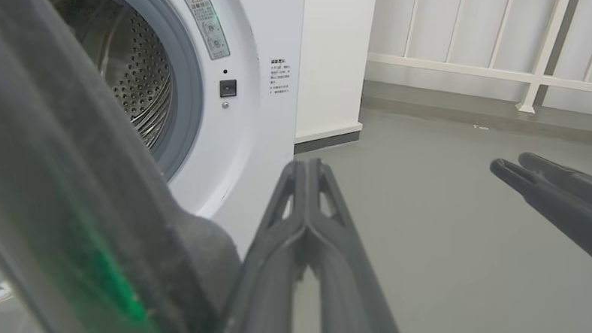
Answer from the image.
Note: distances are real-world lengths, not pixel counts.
Distance of pixel column 344, row 151 relative to pixel column 418, row 232? Reply in plain English.
I'd say 0.44 m.
So how far is pixel column 391, row 172 from pixel column 409, row 248? Reply in plain English.
That's roughly 0.36 m.
So how far away from us is pixel column 141, row 67 in this picture? Reply in plain English.
About 0.44 m from the camera.
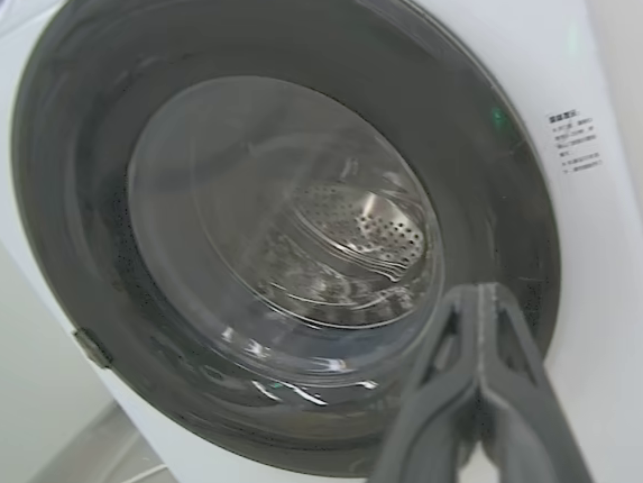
Distance of pixel column 571, row 309 relative to pixel column 327, row 190? Reply in plain English.
I'd say 0.26 m.
So how far is pixel column 393, row 295 from pixel column 163, row 57? Reply in plain English.
That's roughly 0.29 m.
So how far away from us is pixel column 334, row 79 in this picture? Reply in plain English.
About 0.42 m from the camera.
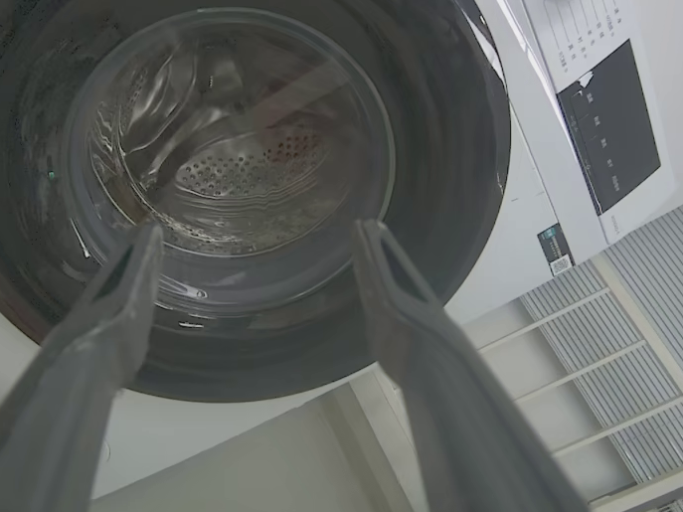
Distance of pixel column 279, row 494 relative to pixel column 272, row 394? Reply in plain English.
I'd say 0.81 m.
So how far is pixel column 420, row 157 from pixel column 234, row 268? Reply in plain English.
That's roughly 0.24 m.
So how far away from us is pixel column 272, row 394 in this picture? Reply in plain English.
About 0.54 m from the camera.
